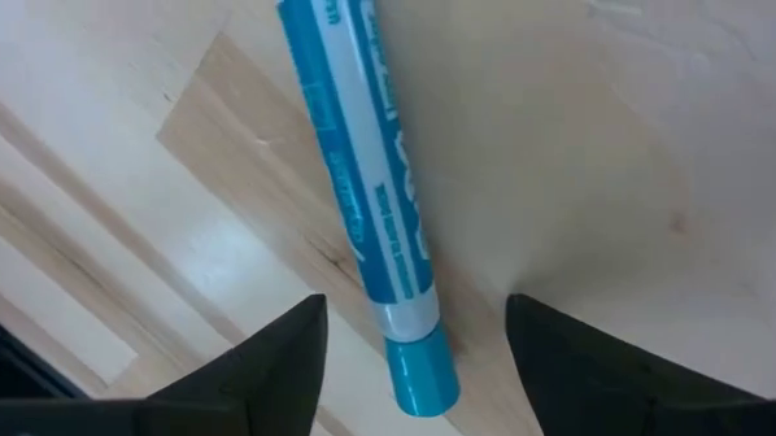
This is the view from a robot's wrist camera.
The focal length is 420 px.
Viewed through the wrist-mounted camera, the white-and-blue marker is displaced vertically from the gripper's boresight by 0.035 m up.
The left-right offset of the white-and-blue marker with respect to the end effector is 0.013 m to the left.
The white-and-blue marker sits 0.079 m from the camera.
